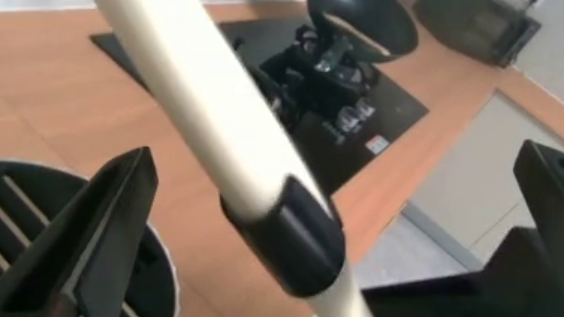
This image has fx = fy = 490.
What's nearer the camera in this picture, the point at (492, 133) or the point at (214, 241)? Reply in plain English. -> I'd say the point at (214, 241).
What's nearer the camera in this picture, the point at (480, 3) or the point at (292, 23)? Reply in plain English. -> I'd say the point at (292, 23).
What's nearer the camera in this picture, the point at (33, 41) or the point at (193, 229)? Reply in plain English. -> I'd say the point at (193, 229).
Between the point at (30, 190) and the point at (480, 3), what's the distance? Reply in plain English. -> ~1600 millimeters
Work out how far the point at (30, 190) is from the camera's viewpoint. Reply in plain English. -> Around 237 millimeters.
